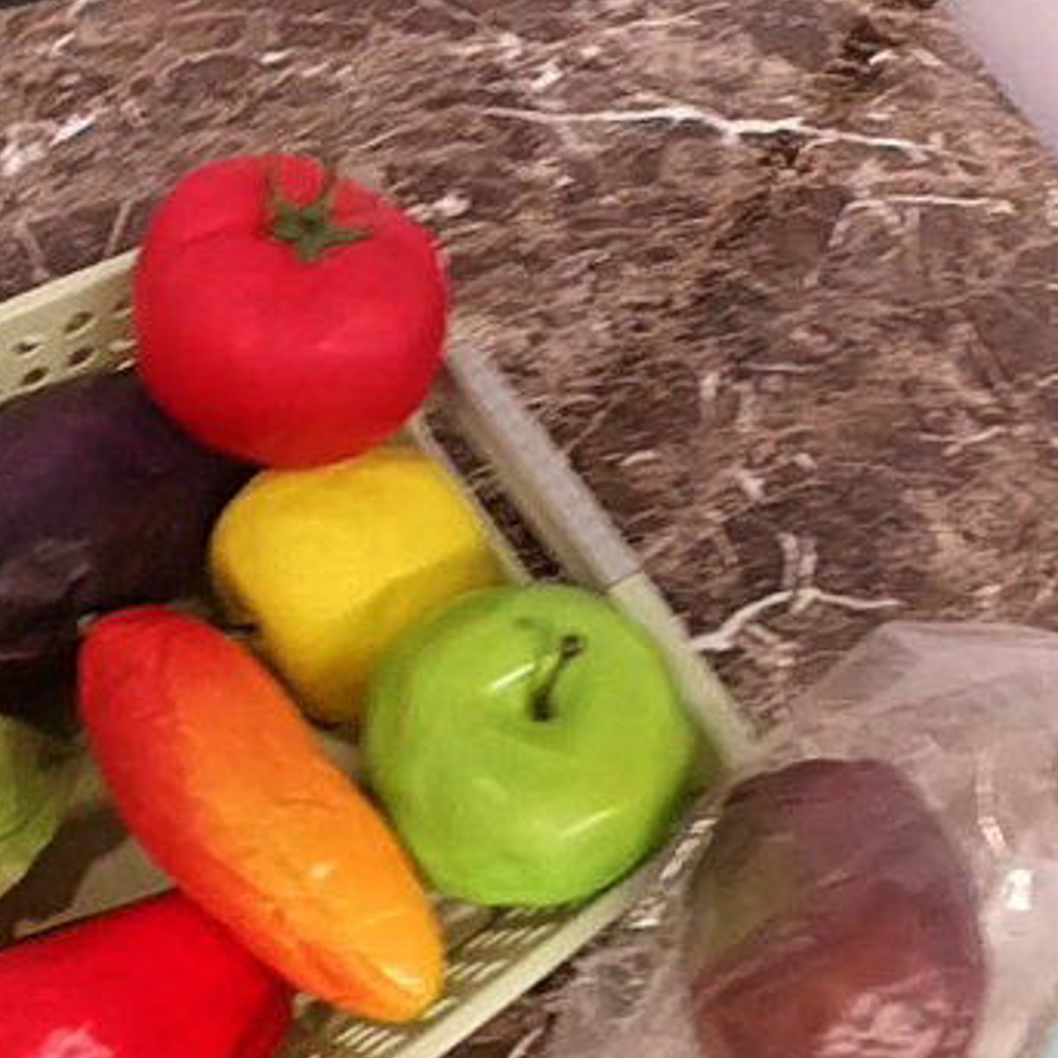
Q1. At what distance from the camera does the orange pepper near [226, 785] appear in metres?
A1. 0.207m

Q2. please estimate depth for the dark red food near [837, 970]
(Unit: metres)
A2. 0.192m

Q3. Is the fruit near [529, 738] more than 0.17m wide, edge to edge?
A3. no

